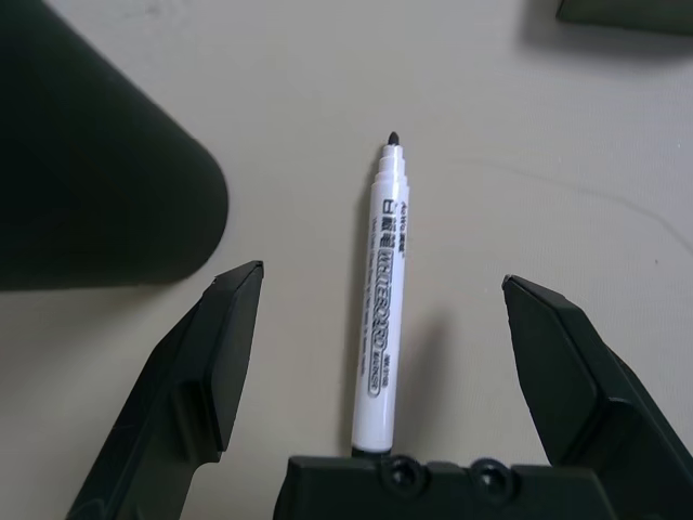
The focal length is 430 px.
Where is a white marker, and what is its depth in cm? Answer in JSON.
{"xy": [382, 314], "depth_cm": 14.7}
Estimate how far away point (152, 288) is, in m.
0.171
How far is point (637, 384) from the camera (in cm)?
7.8
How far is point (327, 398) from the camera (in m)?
0.157
